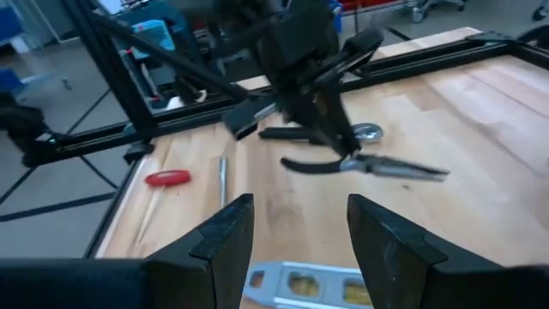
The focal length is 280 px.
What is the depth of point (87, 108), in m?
3.10
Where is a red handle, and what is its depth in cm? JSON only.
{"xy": [166, 178], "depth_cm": 43.1}
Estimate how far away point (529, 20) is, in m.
2.46
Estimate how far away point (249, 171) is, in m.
0.42
